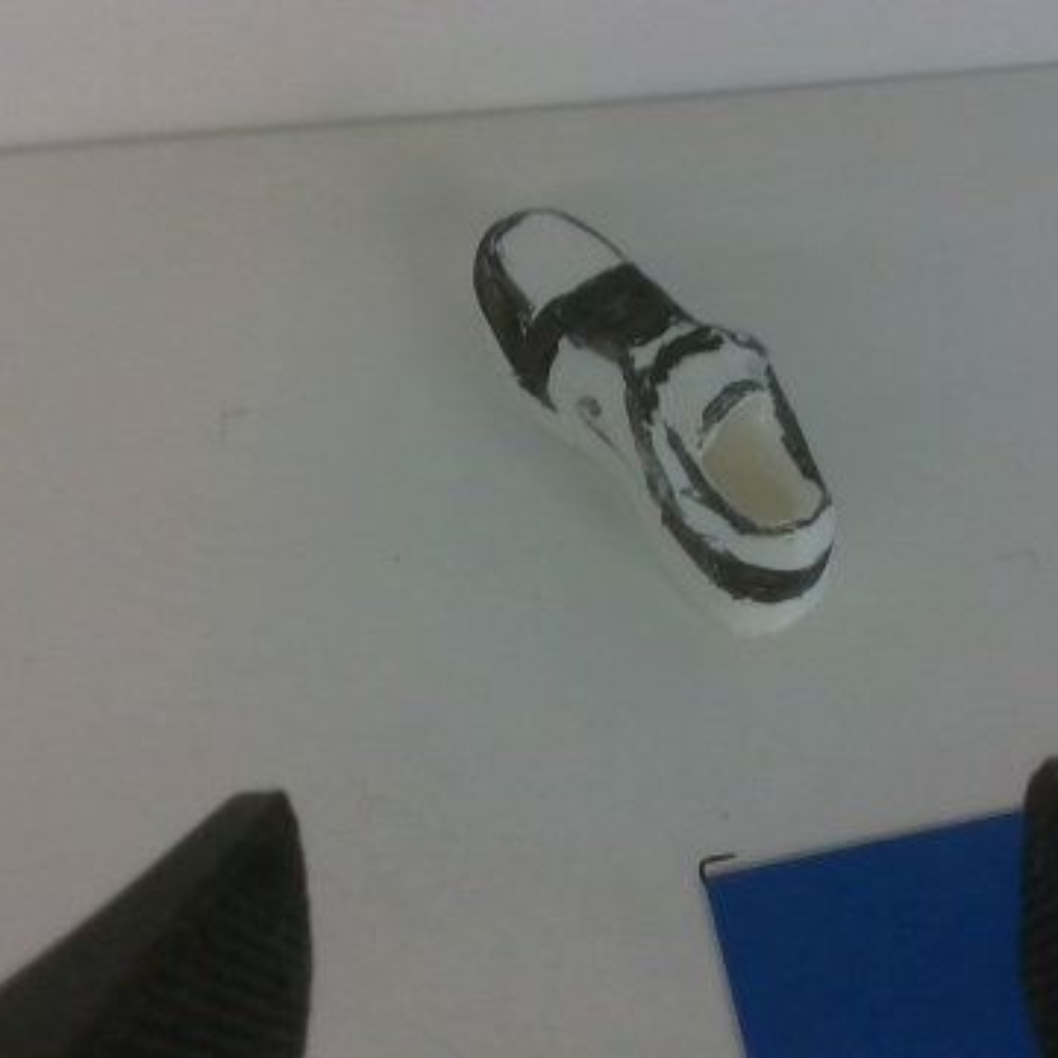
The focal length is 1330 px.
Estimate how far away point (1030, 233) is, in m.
0.518
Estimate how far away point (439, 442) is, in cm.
45.1
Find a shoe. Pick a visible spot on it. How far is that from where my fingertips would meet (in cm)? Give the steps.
Where the fingertips would meet: at (690, 855), depth ~ 11.9 cm
Shoe: at (650, 383), depth ~ 39.2 cm
Ahead = object depth - fingertip depth = 39.2 - 11.9 = 27.3 cm
Right of the fingertips ~ -0.3 cm
Down from the fingertips ~ -7.4 cm
Total distance = sqrt(ahead**2 + right**2 + down**2) = sqrt(27.3**2 + (-0.3)**2 + (-7.4)**2) = 28.3 cm
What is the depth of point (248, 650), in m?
0.412
